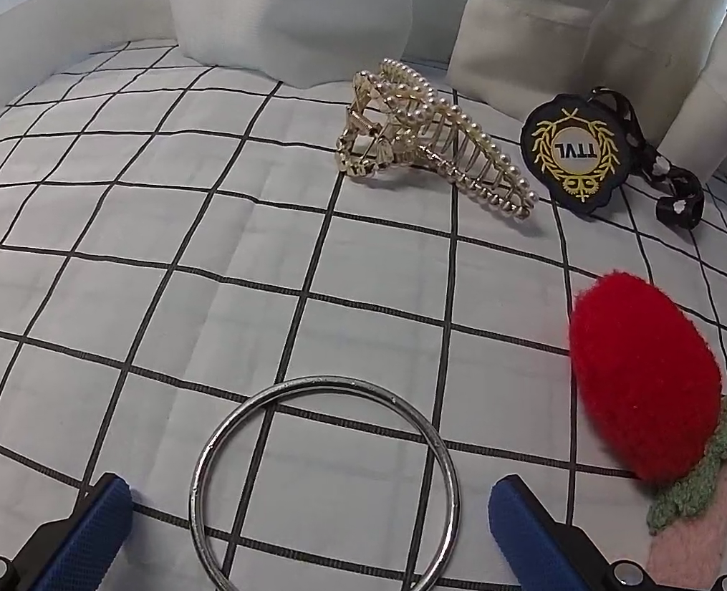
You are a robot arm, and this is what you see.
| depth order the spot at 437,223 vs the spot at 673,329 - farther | the spot at 437,223 |
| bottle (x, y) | no bottle in view |
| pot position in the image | not found |
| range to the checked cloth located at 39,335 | 0.119 m |
